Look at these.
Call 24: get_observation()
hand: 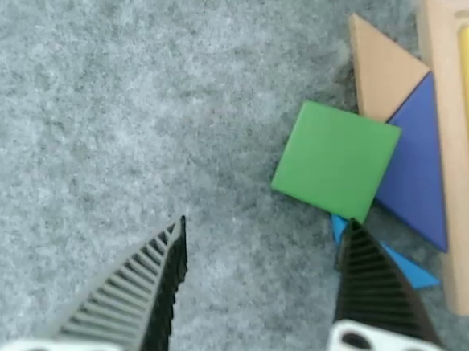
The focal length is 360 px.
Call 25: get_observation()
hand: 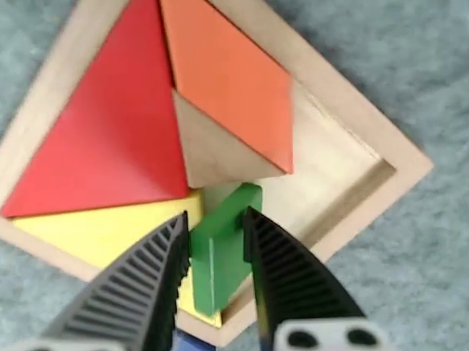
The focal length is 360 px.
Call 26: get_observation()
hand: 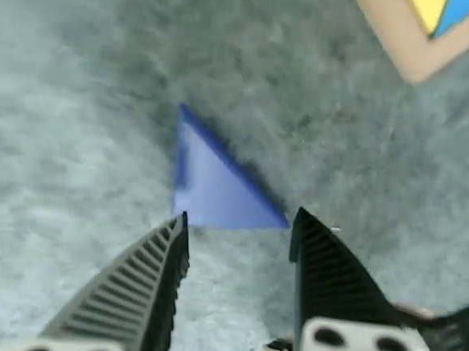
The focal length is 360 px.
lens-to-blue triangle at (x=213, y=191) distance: 137mm
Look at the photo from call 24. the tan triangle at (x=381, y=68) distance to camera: 135mm
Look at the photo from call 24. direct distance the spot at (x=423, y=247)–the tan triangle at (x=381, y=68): 70mm
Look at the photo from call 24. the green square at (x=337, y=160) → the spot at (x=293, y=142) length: 16mm
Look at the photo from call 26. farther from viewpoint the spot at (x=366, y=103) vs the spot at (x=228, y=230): the spot at (x=228, y=230)
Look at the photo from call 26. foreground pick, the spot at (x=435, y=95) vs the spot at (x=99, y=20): the spot at (x=99, y=20)
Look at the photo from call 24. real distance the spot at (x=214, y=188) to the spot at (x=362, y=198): 55mm
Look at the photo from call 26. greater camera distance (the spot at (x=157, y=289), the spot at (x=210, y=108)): the spot at (x=210, y=108)
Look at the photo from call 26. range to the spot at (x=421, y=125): 137mm
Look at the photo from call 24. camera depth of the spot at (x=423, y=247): 145mm
